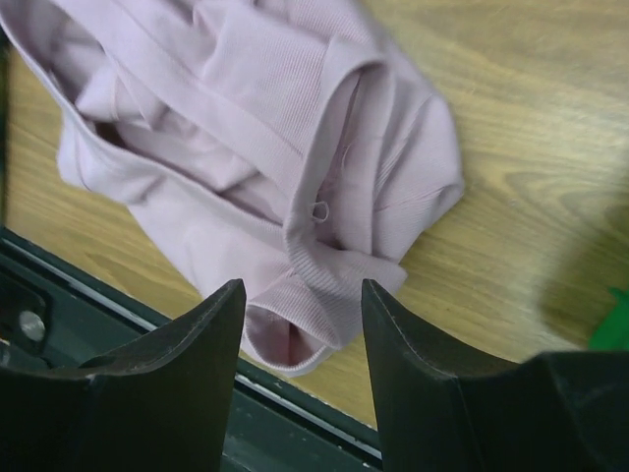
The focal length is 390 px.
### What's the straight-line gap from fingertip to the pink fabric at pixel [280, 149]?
approx. 3.6in

